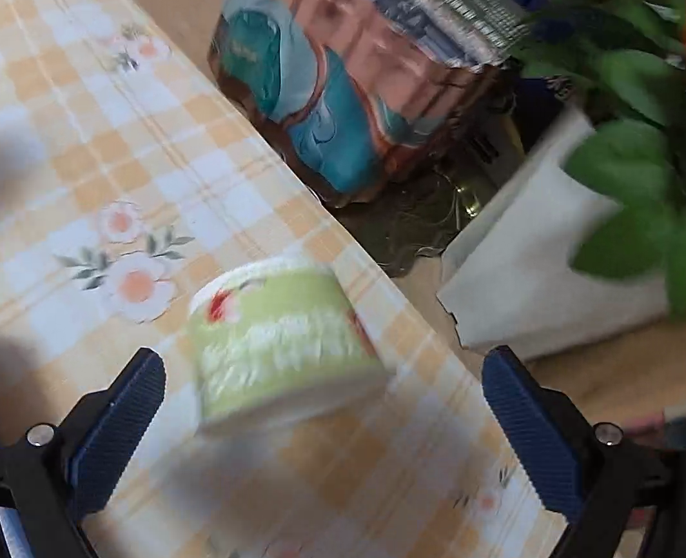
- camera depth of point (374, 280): 26.8 cm
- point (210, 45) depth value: 29.2 cm
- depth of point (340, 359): 13.5 cm
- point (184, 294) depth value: 19.8 cm
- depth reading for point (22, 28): 19.0 cm
